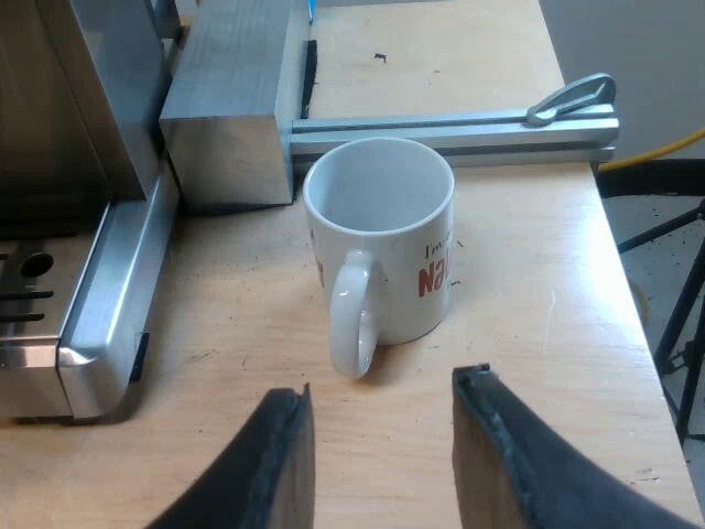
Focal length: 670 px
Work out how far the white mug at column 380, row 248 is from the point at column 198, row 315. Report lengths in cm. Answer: Straight line: 15.0 cm.
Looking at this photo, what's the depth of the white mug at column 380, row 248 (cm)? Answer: I'd say 33.9 cm.
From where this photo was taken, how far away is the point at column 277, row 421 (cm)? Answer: It's roughly 9.9 cm from the lens.
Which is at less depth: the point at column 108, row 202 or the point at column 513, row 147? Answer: The point at column 108, row 202 is nearer.
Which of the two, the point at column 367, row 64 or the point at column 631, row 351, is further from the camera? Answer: It's the point at column 367, row 64.
